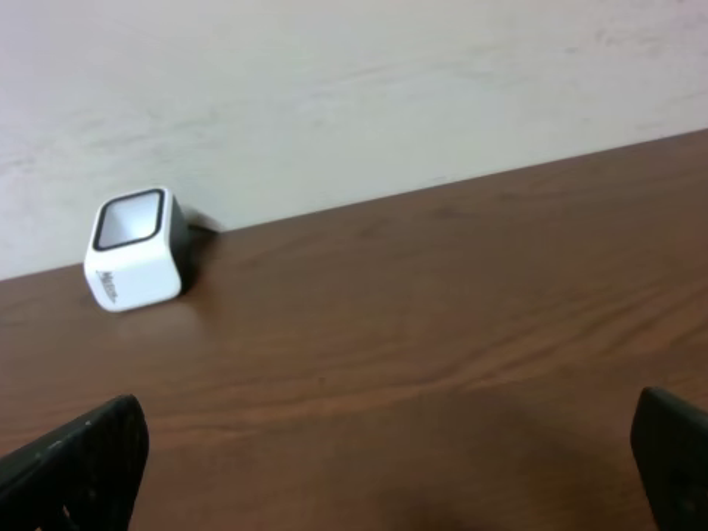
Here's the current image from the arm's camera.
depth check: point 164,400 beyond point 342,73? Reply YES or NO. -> NO
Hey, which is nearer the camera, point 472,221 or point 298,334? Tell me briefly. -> Of point 472,221 and point 298,334, the one in front from the camera's view is point 298,334.
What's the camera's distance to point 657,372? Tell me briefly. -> Point 657,372 appears at a camera distance of 28.1 cm.
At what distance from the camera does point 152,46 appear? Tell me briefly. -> Along the camera's viewing axis, point 152,46 is 51.7 cm out.
